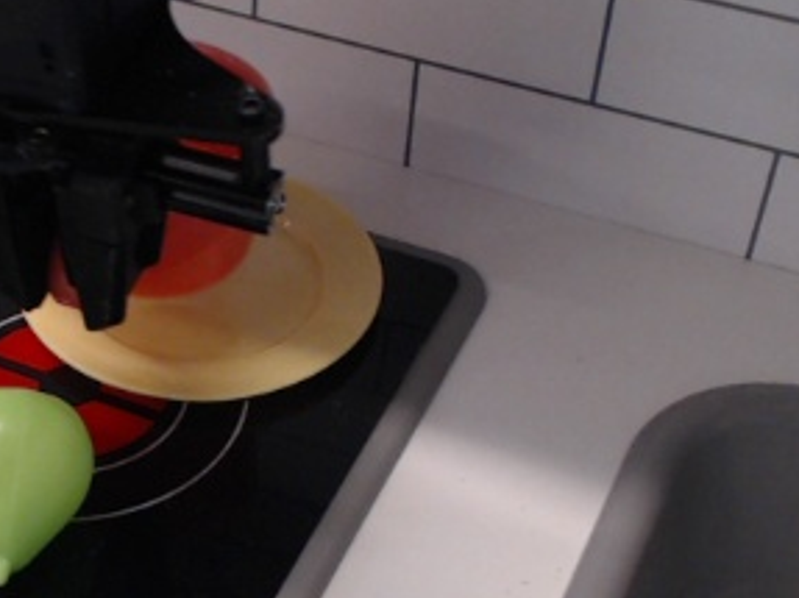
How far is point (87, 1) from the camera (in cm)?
31.8
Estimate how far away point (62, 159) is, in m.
0.36
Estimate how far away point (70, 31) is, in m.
0.32
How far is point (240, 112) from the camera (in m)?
0.33
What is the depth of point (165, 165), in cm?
35.2
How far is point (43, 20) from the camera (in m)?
0.32
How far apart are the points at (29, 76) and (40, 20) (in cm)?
1.6
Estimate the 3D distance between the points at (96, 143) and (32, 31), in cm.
4.0
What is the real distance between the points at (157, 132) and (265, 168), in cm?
2.4
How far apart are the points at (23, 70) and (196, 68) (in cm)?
3.6
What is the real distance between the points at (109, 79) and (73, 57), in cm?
1.9
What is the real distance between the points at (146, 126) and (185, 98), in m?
0.01
